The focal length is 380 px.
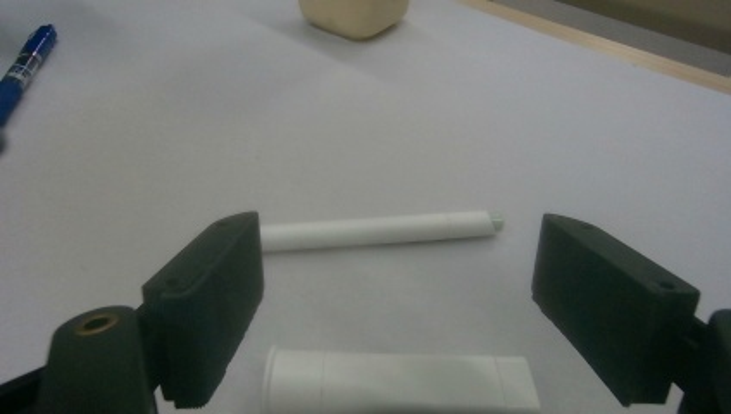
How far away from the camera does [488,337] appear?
0.513 ft

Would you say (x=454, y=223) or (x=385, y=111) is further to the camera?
(x=385, y=111)

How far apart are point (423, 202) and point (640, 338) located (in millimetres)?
142

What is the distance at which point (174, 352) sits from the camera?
0.064m

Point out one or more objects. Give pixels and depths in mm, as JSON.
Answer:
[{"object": "short white tube", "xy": [400, 383], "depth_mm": 119}, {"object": "white pen", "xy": [380, 230], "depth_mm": 185}]

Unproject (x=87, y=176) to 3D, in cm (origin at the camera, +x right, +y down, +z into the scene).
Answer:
(-15.3, -1.6, 20.4)

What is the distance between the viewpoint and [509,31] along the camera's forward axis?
1.186ft

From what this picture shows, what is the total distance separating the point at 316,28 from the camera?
34.1 centimetres

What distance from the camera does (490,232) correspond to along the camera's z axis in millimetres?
189

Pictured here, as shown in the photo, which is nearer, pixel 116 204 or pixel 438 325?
pixel 438 325

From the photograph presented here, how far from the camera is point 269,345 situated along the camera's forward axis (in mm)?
149

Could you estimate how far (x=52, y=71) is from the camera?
0.270 metres

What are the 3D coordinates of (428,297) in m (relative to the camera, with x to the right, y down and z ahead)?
(0.028, 0.040, 0.167)

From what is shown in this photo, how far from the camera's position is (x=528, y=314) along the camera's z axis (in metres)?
0.164

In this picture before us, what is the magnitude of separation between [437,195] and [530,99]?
0.135 m

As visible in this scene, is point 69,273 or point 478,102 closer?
point 69,273

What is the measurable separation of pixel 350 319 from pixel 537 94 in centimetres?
23.3

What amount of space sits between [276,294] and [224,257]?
0.093 m
